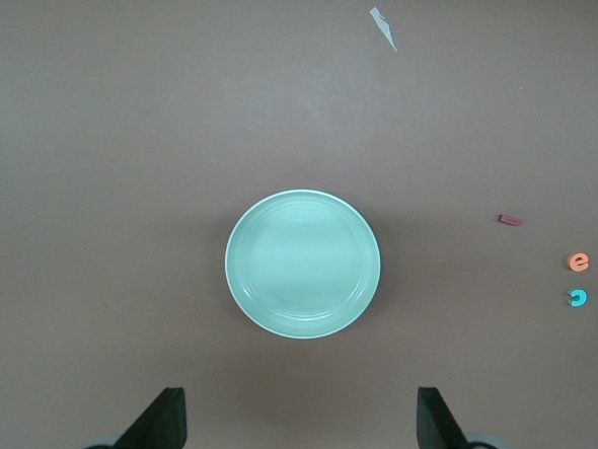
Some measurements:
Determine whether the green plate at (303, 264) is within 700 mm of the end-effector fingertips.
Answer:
yes
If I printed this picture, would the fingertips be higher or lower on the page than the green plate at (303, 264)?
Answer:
lower
